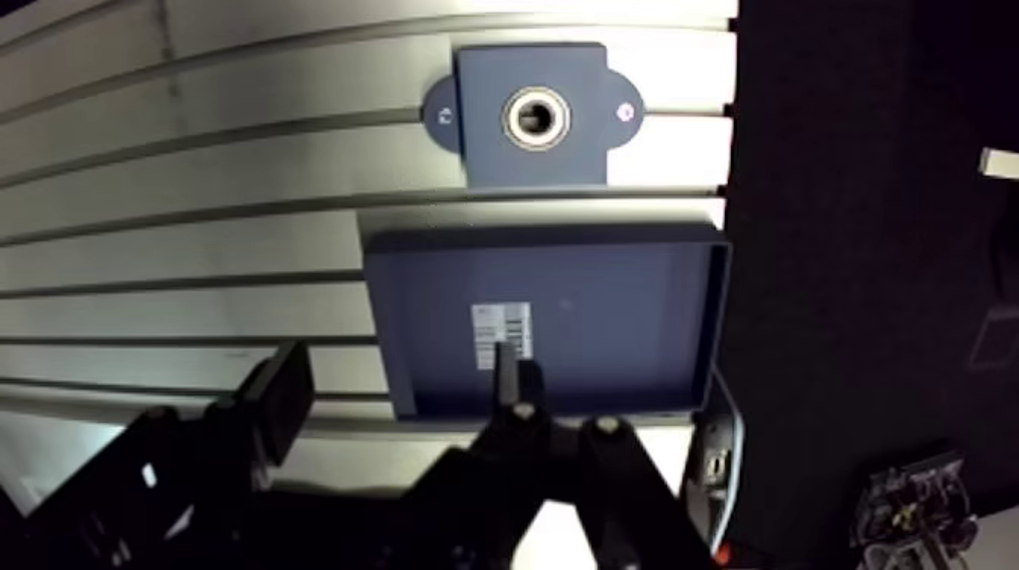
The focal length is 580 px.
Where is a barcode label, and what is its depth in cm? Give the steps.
Position in the image: (501, 319)
Edge pixels: (474, 337), (530, 333)
Size in the image = √((530 − 474)² + (337 − 333)²) = 56 px
Physical size ≈ 3.6 cm
Distance from the camera = focal length × physical size / size in the image = 580 × 3.6 / 56 = 37.3 cm
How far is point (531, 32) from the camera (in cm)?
28.3
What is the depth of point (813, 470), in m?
1.777
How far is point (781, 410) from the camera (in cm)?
163.4
